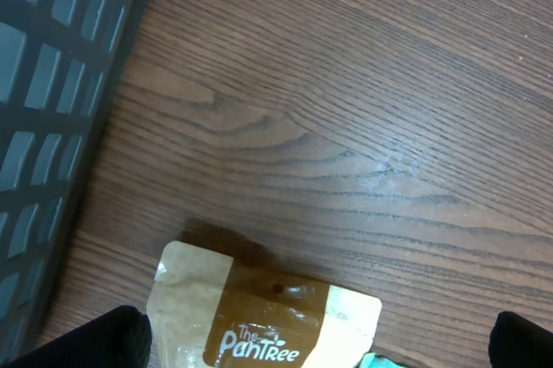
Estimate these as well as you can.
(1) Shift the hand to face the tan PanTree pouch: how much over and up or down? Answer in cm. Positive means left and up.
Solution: 3, -10
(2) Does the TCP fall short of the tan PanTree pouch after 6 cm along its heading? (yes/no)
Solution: Yes.
